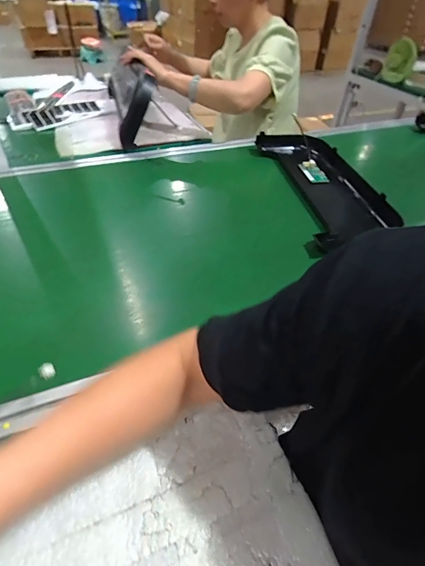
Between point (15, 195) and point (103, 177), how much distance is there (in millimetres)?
198

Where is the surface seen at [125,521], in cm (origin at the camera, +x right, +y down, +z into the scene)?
(-8.2, 22.4, 30.8)

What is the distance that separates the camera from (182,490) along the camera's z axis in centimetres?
32.8

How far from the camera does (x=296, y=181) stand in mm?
809

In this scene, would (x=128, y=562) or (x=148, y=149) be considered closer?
(x=128, y=562)

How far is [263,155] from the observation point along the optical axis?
36.17 inches

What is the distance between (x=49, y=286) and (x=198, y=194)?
14.91 inches

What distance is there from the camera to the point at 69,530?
0.982ft

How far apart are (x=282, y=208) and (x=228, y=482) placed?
22.14 inches

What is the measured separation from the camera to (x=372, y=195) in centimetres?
70.8

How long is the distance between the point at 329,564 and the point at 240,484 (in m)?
0.096

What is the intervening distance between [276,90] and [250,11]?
9.56 inches

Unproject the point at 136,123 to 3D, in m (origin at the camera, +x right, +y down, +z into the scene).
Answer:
(-0.210, -0.441, 0.896)

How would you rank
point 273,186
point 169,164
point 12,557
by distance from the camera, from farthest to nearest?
point 169,164, point 273,186, point 12,557

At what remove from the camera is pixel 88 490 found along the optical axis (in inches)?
12.64

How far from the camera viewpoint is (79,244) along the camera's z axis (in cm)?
63.0

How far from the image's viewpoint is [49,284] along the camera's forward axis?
561mm

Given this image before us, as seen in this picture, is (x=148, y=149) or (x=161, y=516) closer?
(x=161, y=516)

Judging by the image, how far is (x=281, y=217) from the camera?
2.366 ft

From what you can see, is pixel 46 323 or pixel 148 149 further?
pixel 148 149

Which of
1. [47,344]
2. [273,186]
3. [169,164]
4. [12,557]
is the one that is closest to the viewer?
[12,557]

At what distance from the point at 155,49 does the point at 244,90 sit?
0.475 meters

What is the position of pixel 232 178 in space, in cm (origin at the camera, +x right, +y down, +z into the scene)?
(4.9, -26.4, 81.9)
